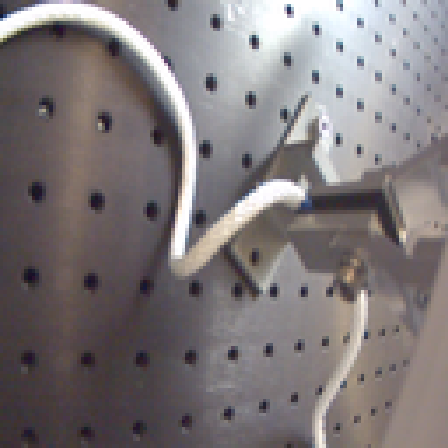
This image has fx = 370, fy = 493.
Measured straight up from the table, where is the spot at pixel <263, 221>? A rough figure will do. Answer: 0 centimeters
